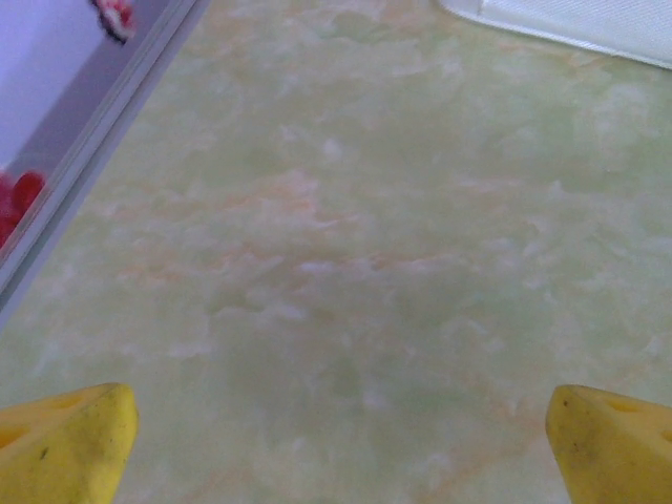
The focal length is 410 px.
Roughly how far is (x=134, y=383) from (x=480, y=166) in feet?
0.647

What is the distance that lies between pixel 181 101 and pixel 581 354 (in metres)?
0.259

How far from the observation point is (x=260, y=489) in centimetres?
16.2

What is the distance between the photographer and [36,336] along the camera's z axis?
20.4cm

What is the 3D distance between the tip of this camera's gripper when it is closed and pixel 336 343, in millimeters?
88

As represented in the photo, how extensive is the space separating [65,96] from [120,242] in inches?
6.11

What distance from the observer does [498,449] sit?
156 mm

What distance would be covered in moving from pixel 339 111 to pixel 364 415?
0.165 metres

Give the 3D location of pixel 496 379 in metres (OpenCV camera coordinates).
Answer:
(0.065, 0.052, 0.167)

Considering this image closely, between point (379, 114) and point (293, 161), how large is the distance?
0.184 ft

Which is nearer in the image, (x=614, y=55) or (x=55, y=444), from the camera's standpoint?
(x=55, y=444)

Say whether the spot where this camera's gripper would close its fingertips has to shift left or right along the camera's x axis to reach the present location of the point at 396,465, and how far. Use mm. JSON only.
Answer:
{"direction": "right", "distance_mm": 22}

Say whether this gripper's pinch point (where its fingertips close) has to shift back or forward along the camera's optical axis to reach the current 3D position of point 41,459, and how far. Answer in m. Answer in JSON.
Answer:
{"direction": "back", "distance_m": 0.029}

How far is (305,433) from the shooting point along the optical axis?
168 mm

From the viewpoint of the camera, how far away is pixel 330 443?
6.51 inches

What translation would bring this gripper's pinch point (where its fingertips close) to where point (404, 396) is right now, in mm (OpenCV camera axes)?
(27, 30, 74)

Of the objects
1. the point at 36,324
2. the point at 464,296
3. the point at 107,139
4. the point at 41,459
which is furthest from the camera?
the point at 107,139

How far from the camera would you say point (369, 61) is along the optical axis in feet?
0.831

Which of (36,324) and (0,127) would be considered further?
(0,127)

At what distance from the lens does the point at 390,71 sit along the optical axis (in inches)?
9.74

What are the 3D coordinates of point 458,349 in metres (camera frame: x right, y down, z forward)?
(0.052, 0.041, 0.174)

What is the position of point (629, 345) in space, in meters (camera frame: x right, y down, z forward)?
(0.119, 0.038, 0.166)

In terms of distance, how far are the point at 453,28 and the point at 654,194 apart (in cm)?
15.0

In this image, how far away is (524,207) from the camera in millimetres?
198

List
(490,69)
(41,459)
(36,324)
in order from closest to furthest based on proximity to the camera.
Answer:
(41,459), (36,324), (490,69)

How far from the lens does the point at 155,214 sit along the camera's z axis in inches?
8.89
